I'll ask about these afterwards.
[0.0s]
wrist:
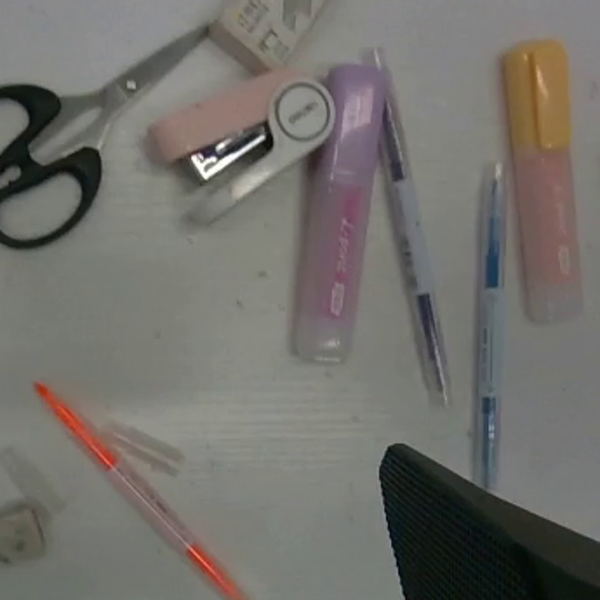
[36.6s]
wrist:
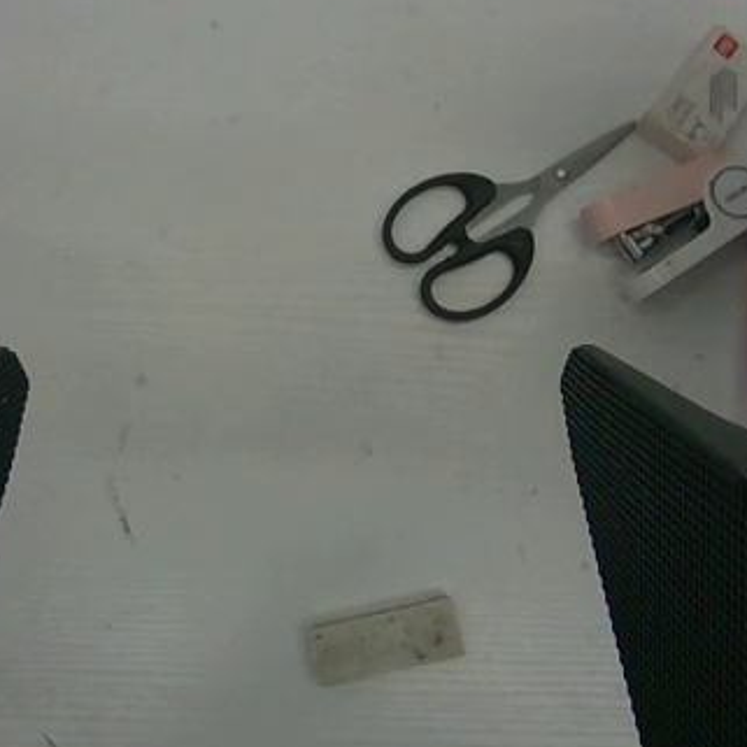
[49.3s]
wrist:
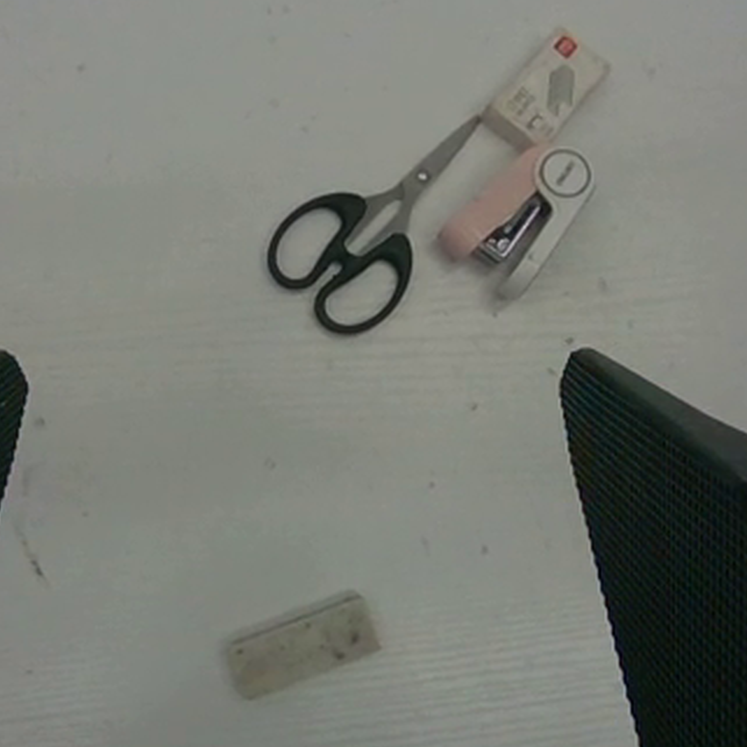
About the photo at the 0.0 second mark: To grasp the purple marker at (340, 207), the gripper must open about 0.027 metres.
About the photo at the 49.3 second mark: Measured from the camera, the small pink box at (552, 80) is 0.394 metres away.
